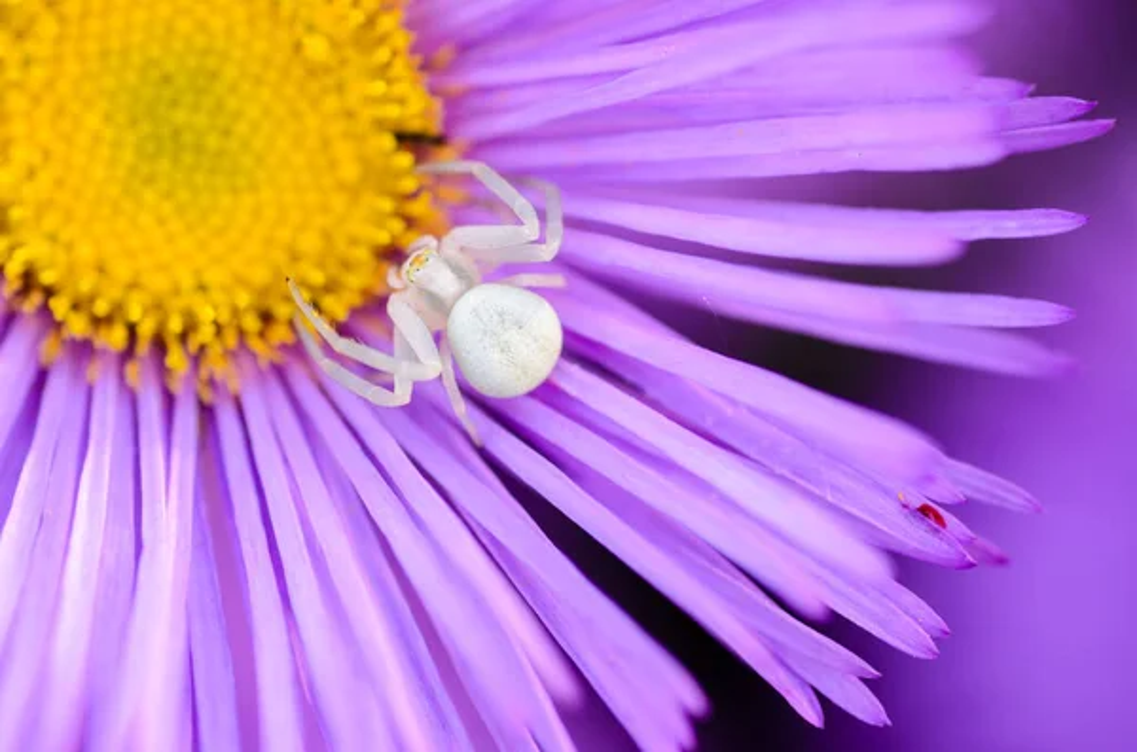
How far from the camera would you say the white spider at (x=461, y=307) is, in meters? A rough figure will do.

0.13

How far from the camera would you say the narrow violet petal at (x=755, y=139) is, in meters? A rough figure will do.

0.12

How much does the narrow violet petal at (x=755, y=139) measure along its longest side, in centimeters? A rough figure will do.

2

